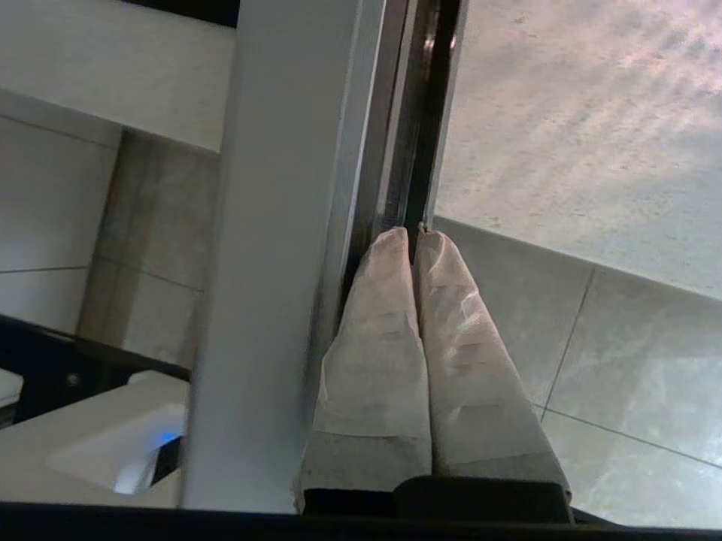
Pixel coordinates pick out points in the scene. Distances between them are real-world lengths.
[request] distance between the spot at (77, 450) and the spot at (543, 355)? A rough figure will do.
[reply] About 105cm.
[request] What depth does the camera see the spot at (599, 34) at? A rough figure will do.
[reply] About 33cm.
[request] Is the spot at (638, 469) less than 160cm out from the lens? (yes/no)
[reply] Yes.
